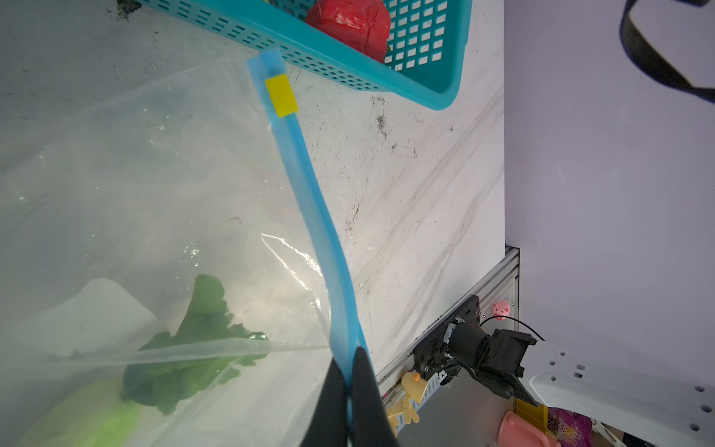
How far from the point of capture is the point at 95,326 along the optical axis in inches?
7.13

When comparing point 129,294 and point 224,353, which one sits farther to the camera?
point 224,353

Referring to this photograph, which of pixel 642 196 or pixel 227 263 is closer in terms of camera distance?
pixel 227 263

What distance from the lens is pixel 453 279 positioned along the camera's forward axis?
1.548 ft

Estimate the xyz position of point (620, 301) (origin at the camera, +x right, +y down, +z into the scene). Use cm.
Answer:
(57.1, 16.2, 53.2)

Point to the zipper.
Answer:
[310,202]

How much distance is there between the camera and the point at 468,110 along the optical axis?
0.43m

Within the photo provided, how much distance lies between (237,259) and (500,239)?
1.844ft

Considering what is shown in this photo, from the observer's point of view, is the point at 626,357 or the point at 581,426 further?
the point at 581,426

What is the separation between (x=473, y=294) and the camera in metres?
0.53

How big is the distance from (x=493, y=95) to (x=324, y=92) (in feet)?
1.24

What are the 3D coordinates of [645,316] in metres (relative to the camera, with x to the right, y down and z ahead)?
(0.598, 0.182, 0.509)

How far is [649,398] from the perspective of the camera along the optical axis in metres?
0.26

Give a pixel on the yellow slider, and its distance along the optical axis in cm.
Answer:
[282, 95], 9.1 cm

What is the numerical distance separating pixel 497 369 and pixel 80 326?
18.65 inches

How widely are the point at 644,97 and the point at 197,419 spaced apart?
745 millimetres

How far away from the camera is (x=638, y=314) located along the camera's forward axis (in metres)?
0.52

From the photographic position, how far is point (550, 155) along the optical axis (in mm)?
533

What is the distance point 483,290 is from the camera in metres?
0.56
